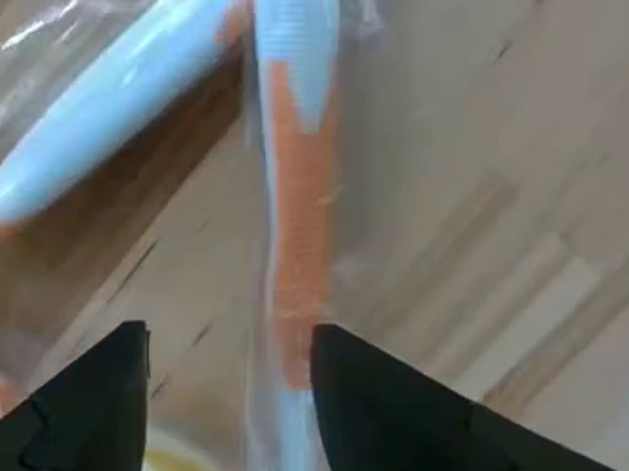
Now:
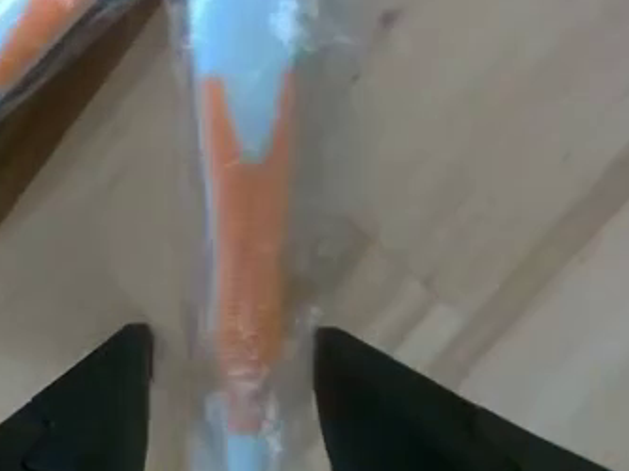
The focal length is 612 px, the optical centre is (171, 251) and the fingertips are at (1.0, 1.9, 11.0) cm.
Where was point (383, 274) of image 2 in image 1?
[522, 226]
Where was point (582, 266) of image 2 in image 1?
out of view
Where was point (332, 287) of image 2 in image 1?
[477, 235]
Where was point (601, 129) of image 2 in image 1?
out of view
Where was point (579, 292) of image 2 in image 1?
out of view
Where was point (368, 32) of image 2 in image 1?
[521, 7]
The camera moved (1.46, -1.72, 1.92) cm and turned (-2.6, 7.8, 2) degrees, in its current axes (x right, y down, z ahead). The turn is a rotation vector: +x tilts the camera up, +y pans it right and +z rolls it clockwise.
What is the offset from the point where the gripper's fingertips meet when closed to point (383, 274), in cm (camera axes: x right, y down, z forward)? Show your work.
Match in image 1: (522, 226)
Lens distortion: small
Without the rotation = (522, 226) rotated by (2.6, -7.8, -2) degrees = (418, 190)
Shift in y = 190 - 274 = -84 px
Pixels from centre = 190 - 251 = -61 px
Depth = (focal length * move down - pixels from centre * move ahead) / shift = (612 * (-1.72) - (-61) * 1.92) / (-84) = (-1052.64 - (-117.12)) / (-84) = -935.52 / (-84) = 11.1 cm
Right of the camera = (x - centre x) * depth / focal length = (383 - 171) * 11.1 / 612 = 3.8 cm
Down from the camera = (y - centre y) * depth / focal length = (274 - 251) * 11.1 / 612 = 0.4 cm
Offset = (right, down, depth) - fingertips = (3.8, 0.4, 11.1) - (1.0, 1.9, 11.0) = (2.8, -1.5, 0.1) cm
Is that point where the fingertips would close? maybe
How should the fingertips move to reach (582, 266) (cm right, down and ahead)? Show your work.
Match in image 1: out of view, so can't triangulate
Estimated depth ≈ 12.1 cm
Right of the camera = (x - centre x) * depth / focal length = (582 - 171) * 12.1 / 612 = 8.1 cm
Down from the camera = (y - centre y) * depth / focal length = (266 - 251) * 12.1 / 612 = 0.3 cm
Offset = (right, down, depth) - fingertips = (8.1, 0.3, 12.1) - (1.0, 1.9, 11.0) = (7.1, -1.6, 1.1) cm
Is that point where the fingertips would close? no
